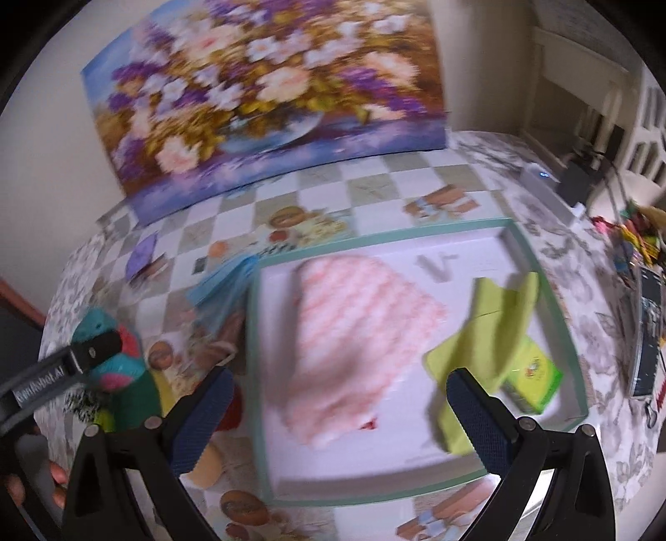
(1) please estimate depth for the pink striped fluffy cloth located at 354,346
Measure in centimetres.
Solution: 19.8
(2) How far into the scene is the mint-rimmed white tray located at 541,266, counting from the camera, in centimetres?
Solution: 20.0
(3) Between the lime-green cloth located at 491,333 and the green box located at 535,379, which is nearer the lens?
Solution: green box
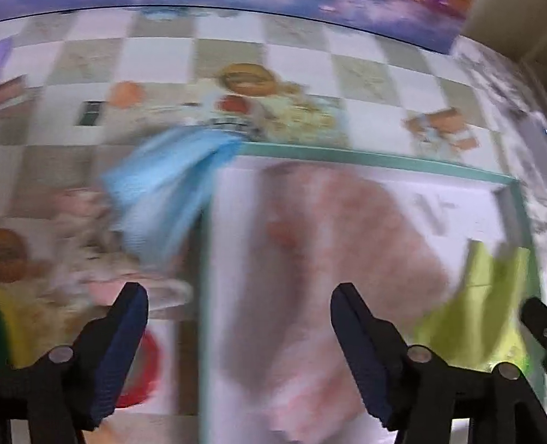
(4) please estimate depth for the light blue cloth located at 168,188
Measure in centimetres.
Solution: 16.4
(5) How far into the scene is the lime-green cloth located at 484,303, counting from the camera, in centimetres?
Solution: 23.3
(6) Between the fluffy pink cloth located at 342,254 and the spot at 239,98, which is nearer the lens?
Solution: fluffy pink cloth located at 342,254
